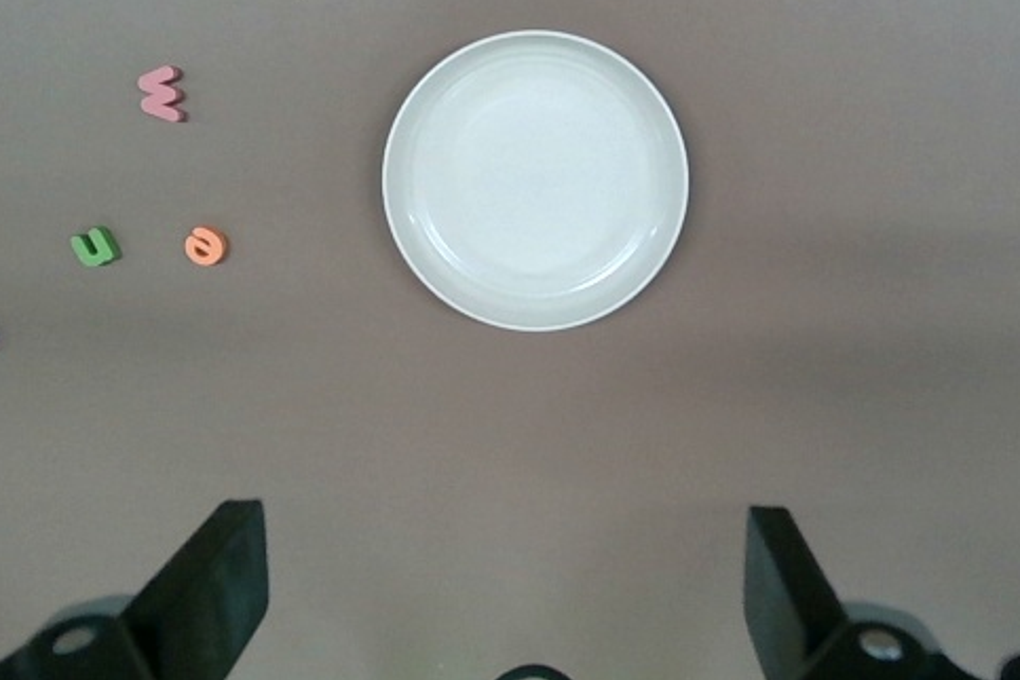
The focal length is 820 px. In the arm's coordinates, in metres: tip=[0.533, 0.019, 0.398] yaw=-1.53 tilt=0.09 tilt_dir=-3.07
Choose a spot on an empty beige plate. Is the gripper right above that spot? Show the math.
Empty beige plate: at (535, 180)
Spot straight below the gripper: (543, 193)
Gap right in the image ≈ -0.006 m
Gap up in the image ≈ 0.009 m
Image right, in the arm's axes = (cos(yaw), sin(yaw)) = (cos(-1.53), sin(-1.53)) = (0.041, -0.999)
Image up, in the arm's axes = (-sin(yaw), cos(yaw)) = (0.999, 0.041)
Move = gap right · image right + gap up · image up = -0.006 · (0.041, -0.999) + 0.009 · (0.999, 0.041) = (0.009, 0.006) m
Target = tip + move = (0.533, 0.019) + (0.009, 0.006) = (0.542, 0.025) m
Length of the move = √(0.009² + 0.006²) = 0.011 m
Lined up (within 0.02 m)? 0.011 < 0.02, so yes
